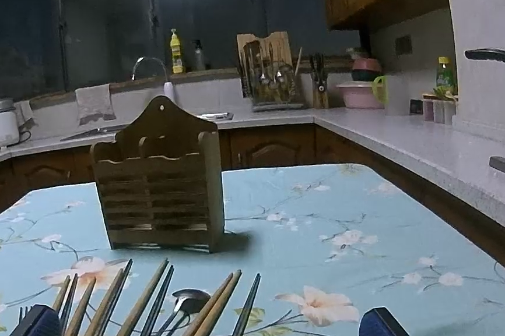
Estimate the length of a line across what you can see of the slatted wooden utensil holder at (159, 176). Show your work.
True size: about 18.8 cm
Edge pixels: (152, 99), (161, 245)
Apparent size = sqrt((161 - 152)^2 + (245 - 99)^2) = 146 px
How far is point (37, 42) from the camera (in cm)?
208.6
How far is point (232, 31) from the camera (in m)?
1.963
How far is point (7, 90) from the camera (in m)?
2.178
